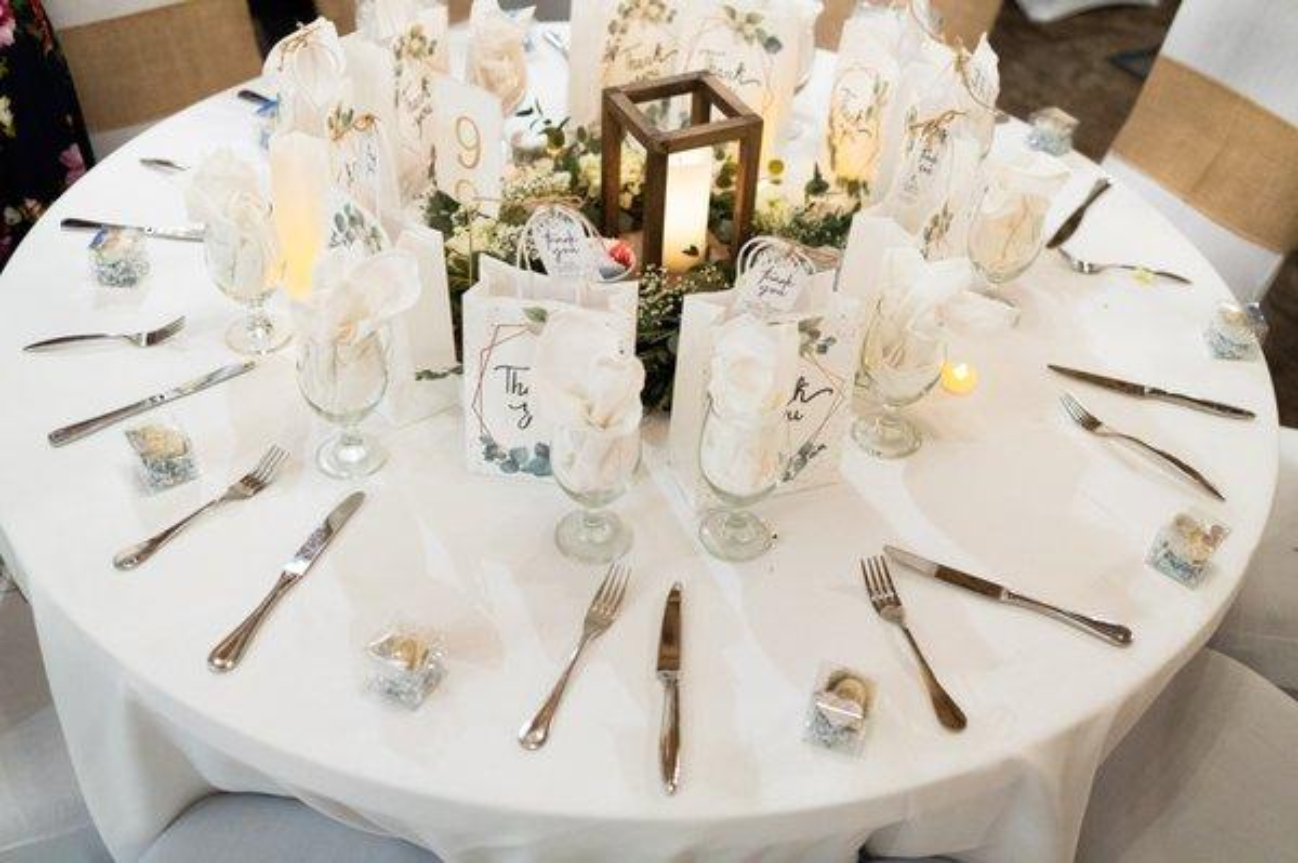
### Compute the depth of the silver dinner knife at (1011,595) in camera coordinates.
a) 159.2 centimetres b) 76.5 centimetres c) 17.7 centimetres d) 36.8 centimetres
a

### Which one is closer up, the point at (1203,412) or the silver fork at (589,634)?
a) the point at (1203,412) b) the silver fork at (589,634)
b

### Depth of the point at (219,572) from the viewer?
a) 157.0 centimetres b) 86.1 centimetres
a

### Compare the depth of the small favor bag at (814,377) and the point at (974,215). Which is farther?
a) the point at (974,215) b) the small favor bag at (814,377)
a

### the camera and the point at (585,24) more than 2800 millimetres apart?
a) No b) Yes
a

